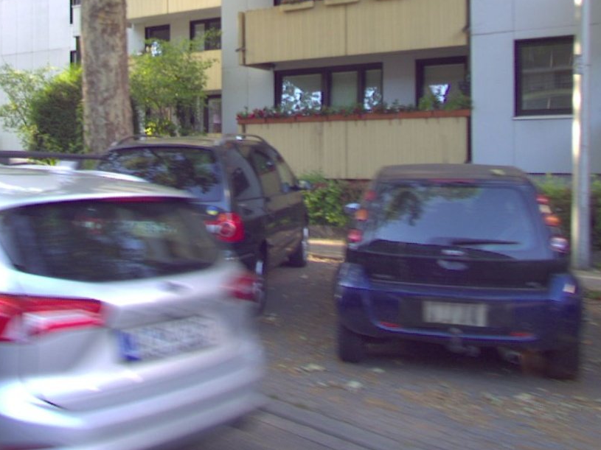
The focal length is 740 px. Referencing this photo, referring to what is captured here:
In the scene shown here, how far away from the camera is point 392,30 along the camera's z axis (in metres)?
16.4

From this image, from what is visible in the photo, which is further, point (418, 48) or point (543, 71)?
point (418, 48)

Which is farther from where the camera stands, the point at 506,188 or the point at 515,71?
the point at 515,71

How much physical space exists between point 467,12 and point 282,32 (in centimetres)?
416

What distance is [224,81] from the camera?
24.1 metres

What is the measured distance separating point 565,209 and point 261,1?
606 inches

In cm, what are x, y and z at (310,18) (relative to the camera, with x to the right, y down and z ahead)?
(22, -468, 1713)

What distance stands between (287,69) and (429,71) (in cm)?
367

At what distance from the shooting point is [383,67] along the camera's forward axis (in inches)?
720

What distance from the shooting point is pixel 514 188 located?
5.71 metres

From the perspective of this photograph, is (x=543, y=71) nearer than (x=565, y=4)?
No

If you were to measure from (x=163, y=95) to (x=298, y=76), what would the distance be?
3.68 metres

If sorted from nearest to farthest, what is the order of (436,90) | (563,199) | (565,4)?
(563,199)
(565,4)
(436,90)

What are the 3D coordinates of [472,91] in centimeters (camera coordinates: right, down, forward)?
(347, -270, 1582)

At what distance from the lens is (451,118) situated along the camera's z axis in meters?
16.1

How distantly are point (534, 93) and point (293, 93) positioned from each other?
229 inches

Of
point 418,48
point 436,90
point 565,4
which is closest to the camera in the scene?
point 565,4

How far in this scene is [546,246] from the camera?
17.4 ft

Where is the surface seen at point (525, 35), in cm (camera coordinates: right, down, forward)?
(441, -369, 1539)

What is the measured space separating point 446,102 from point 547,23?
7.73ft

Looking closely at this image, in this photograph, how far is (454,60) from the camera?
18.0 m

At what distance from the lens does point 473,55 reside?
1749 cm

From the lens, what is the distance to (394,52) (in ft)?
59.7
